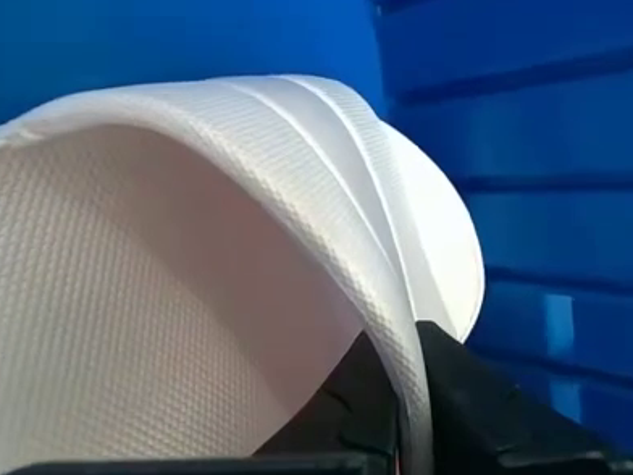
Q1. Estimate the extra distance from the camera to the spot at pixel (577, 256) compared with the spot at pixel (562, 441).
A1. 8.6 cm

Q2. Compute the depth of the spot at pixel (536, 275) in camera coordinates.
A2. 15.6 cm

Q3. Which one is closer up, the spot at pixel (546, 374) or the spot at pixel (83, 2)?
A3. The spot at pixel (83, 2)

